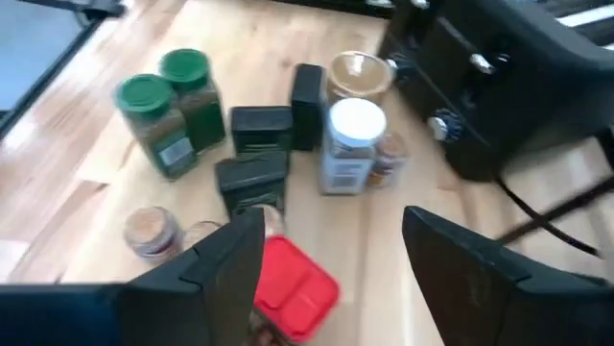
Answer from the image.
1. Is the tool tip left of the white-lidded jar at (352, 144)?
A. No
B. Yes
B.
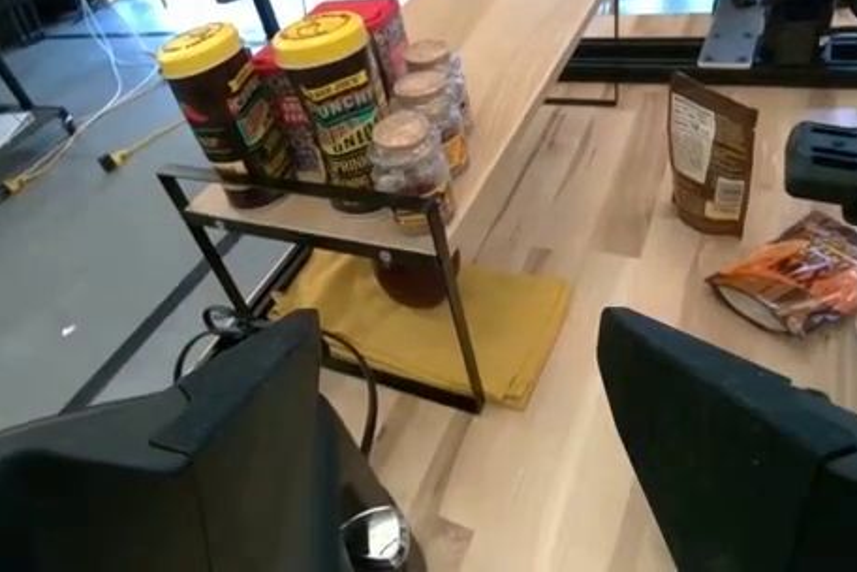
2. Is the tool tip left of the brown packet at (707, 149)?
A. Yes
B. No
A.
